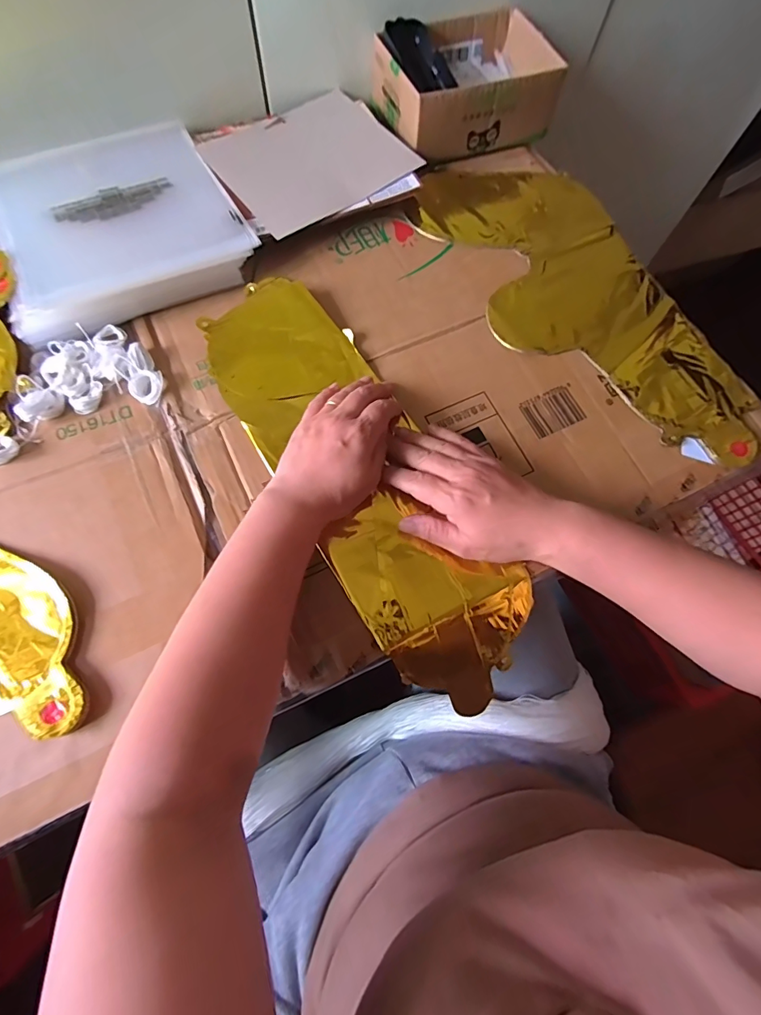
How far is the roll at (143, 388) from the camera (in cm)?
39.0
